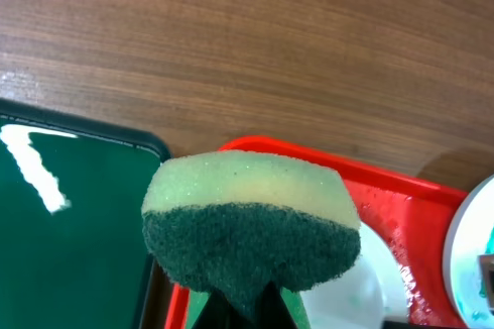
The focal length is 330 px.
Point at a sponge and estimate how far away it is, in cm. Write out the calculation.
Position in the image: (252, 222)
Opposite edges: (251, 152), (251, 318)
Apparent size = 318 - 152 = 166 px
Physical size ≈ 4.2 cm
Depth = focal length * physical size / apparent size = 330 * 4.2 / 166 = 8.3 cm
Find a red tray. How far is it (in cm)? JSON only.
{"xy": [406, 206], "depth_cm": 31.2}
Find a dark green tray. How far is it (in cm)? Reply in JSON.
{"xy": [39, 265], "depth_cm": 24.3}
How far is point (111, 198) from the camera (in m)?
0.255
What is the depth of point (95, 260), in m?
0.251
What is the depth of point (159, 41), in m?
0.275
